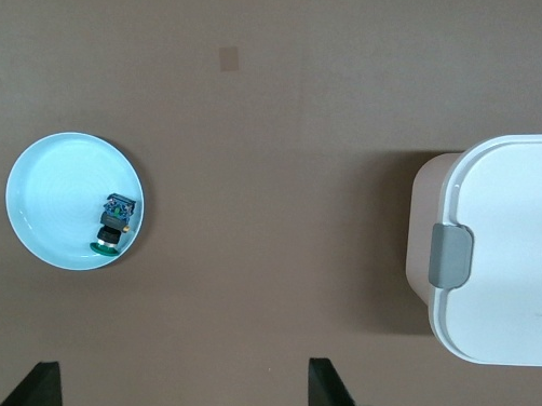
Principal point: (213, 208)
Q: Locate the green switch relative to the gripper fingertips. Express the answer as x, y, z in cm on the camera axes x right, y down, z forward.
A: [-11.9, -4.1, 37.8]
